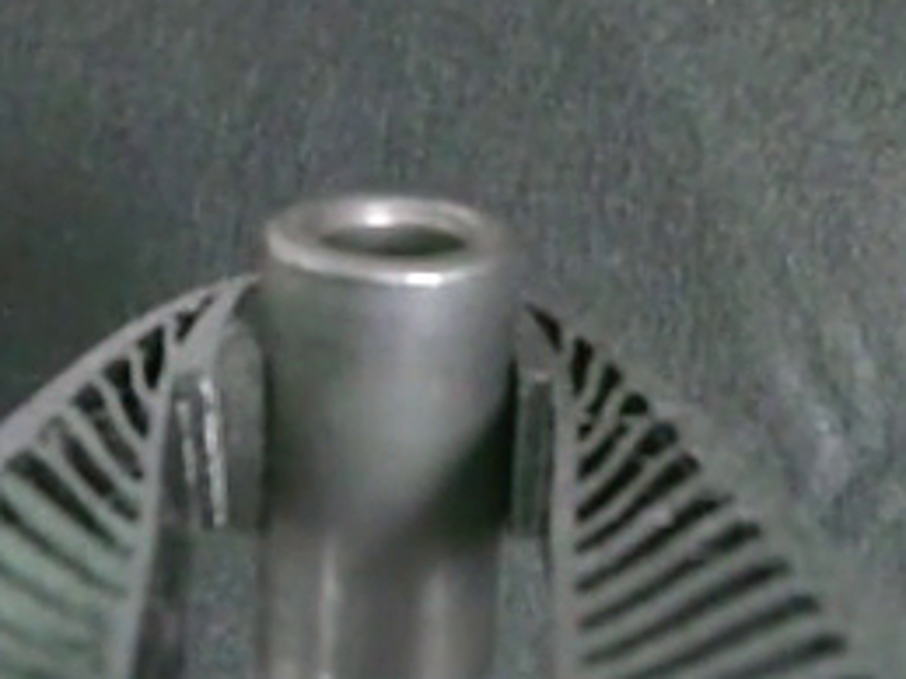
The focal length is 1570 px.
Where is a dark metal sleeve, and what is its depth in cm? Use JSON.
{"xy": [390, 299], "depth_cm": 11.2}
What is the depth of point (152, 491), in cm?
10.3
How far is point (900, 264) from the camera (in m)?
0.23
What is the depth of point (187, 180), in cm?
25.4
